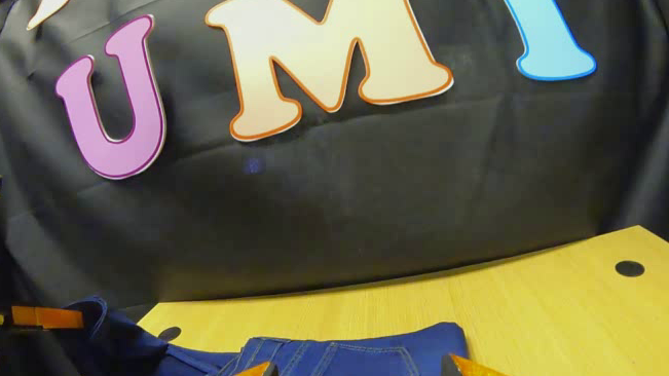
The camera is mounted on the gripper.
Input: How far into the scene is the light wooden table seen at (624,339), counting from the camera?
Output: 23.4 cm.
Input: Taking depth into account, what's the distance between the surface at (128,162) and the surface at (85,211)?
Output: 23.3 cm.
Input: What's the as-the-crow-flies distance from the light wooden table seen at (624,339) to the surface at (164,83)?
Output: 80.3 cm.
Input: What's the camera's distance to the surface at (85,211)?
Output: 59.9 cm.
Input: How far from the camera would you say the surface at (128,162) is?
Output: 52.7 cm.
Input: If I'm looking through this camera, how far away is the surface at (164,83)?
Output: 48.9 cm.
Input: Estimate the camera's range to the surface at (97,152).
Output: 52.4 cm.
